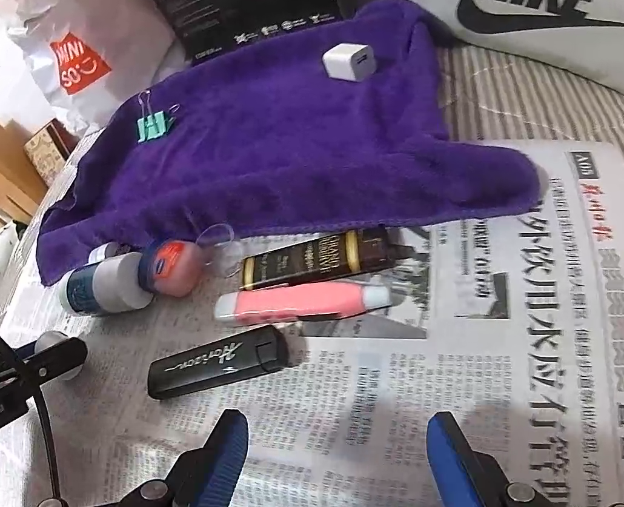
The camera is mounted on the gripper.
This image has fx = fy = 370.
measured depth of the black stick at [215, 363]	7 in
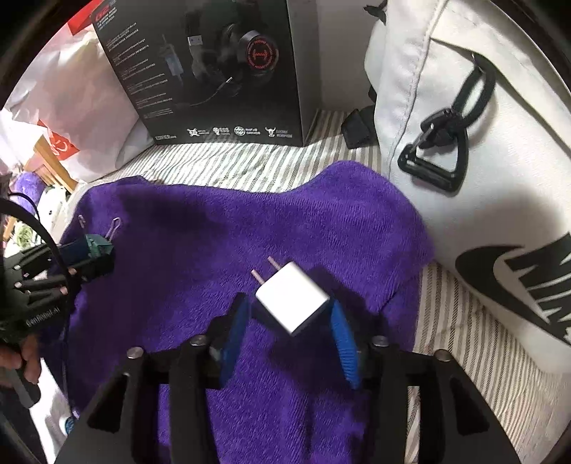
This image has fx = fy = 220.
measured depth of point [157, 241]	6 in
